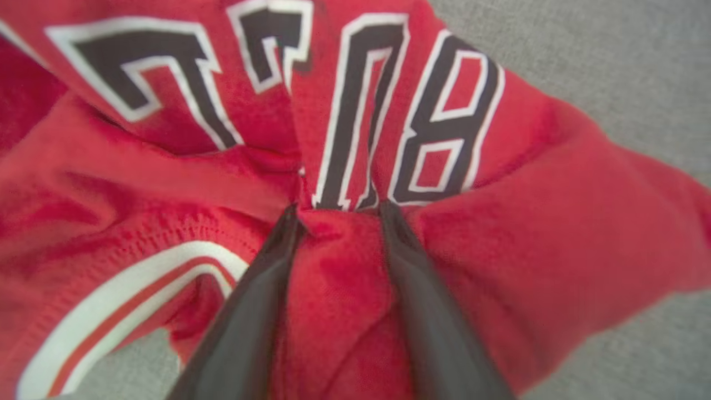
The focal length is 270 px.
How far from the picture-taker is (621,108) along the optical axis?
0.292 feet

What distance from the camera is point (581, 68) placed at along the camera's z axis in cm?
9.2

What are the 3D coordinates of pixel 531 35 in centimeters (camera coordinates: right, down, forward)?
(6.4, -5.7, 9.5)

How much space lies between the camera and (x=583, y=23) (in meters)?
0.093

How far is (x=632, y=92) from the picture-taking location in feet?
0.291

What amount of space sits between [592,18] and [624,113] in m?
0.036

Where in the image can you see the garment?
(527,222)

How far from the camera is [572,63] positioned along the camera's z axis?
3.64 inches

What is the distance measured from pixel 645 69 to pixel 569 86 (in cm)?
2.7

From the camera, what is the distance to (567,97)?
0.302 ft

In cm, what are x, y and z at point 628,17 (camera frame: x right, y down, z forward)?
(9.9, -6.3, 9.0)

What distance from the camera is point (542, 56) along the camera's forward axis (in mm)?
94

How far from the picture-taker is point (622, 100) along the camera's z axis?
0.292ft
